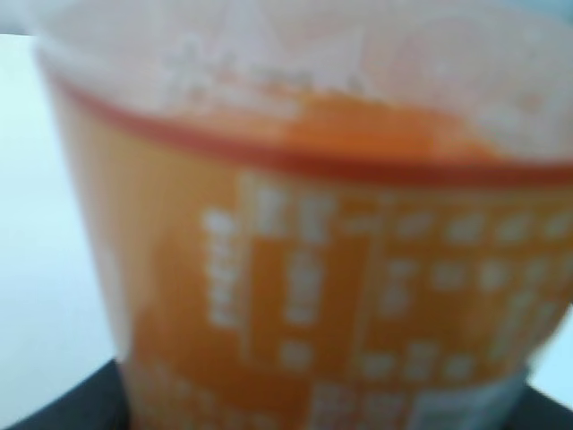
Out of pixel (x=47, y=270) and pixel (x=6, y=400), the one further from the camera is pixel (x=47, y=270).
Out of pixel (x=19, y=137) and pixel (x=21, y=399), the one further from the camera is pixel (x=19, y=137).
Out of pixel (x=25, y=371) and pixel (x=14, y=249), the one further from the camera is pixel (x=14, y=249).
